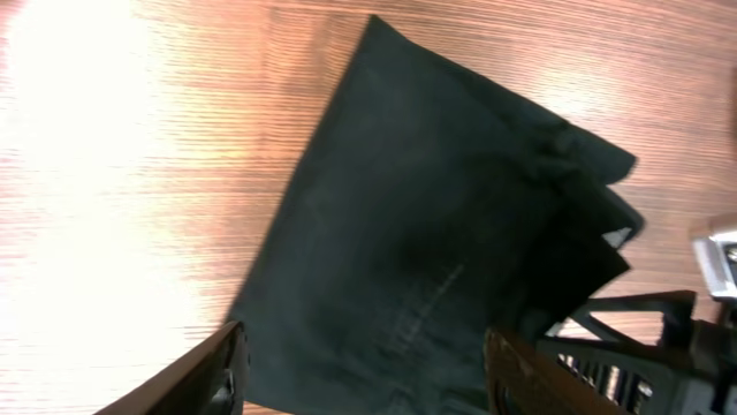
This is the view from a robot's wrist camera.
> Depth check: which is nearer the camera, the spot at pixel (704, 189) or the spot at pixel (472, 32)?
the spot at pixel (472, 32)
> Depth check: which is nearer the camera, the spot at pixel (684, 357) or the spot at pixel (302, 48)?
the spot at pixel (684, 357)
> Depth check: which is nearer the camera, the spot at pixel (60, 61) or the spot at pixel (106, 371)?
the spot at pixel (60, 61)
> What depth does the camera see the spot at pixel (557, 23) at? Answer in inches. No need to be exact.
11in
